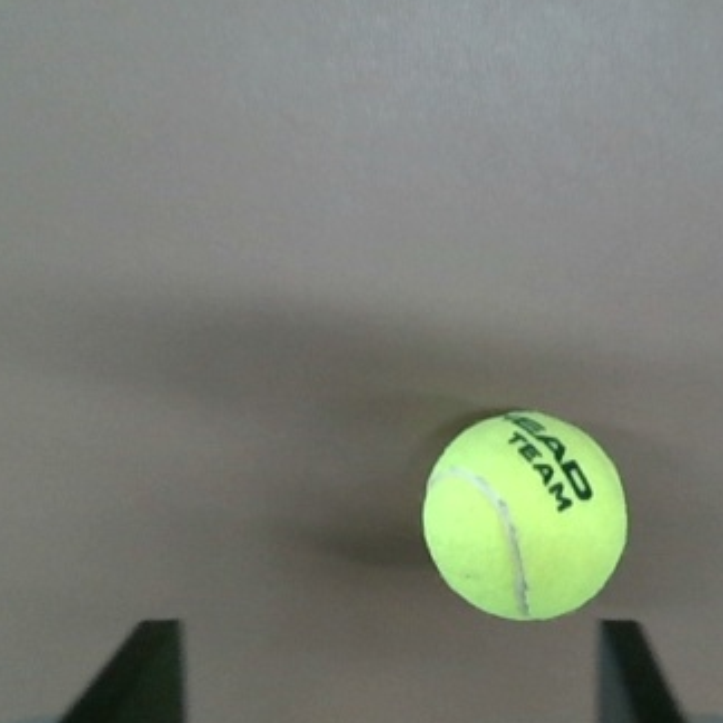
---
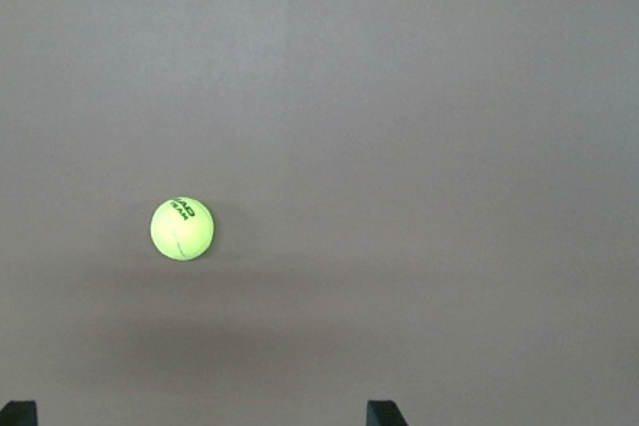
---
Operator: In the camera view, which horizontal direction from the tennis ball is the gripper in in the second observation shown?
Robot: right
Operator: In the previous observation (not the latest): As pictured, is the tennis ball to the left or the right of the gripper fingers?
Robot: right
